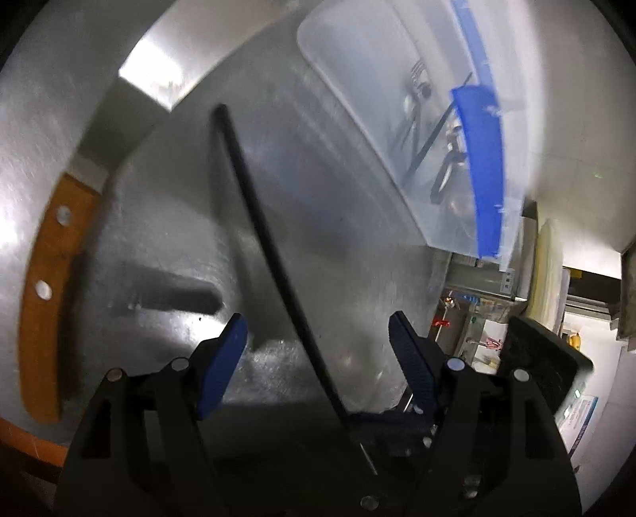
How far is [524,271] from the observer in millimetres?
393

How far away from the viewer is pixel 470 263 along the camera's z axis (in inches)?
19.57

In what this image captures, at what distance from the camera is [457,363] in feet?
0.24

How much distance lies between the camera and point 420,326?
1.333 feet

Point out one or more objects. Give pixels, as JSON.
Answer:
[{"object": "blue latch", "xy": [482, 167]}, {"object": "clear plastic storage box", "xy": [398, 131]}]
